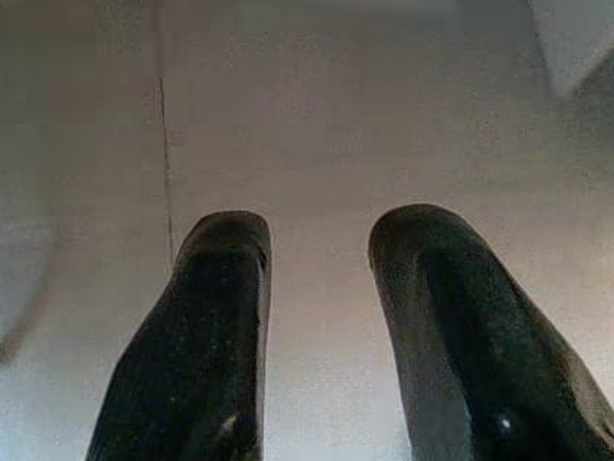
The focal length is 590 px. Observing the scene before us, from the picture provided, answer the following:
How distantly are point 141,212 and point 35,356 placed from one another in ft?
0.690

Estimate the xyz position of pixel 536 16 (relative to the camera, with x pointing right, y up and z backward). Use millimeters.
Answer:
(283, 264, -717)

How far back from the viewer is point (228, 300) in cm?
6.8

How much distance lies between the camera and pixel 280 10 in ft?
2.556

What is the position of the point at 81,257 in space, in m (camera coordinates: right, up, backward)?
(-0.279, -0.033, -0.717)

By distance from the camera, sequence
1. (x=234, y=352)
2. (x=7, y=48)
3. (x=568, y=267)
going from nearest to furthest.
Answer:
(x=234, y=352) < (x=568, y=267) < (x=7, y=48)

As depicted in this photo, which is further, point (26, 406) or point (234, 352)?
point (26, 406)

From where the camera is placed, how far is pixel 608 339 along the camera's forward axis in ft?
2.163

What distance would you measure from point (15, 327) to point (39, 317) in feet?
0.104

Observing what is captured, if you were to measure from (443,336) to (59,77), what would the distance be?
830 millimetres

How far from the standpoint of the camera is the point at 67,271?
2.341 ft

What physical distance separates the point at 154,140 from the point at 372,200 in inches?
11.38

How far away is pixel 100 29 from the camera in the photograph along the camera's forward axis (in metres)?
0.788

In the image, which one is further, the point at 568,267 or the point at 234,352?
the point at 568,267

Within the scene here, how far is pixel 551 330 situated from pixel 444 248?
16mm

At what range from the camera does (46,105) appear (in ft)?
2.546

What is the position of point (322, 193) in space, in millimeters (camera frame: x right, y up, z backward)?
(17, 45, -712)

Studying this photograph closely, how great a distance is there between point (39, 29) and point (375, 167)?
51.2 cm

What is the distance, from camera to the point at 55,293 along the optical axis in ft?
2.323

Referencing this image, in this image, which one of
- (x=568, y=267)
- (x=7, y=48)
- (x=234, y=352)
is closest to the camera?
(x=234, y=352)

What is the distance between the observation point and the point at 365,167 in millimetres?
719

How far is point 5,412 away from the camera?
68.3 centimetres
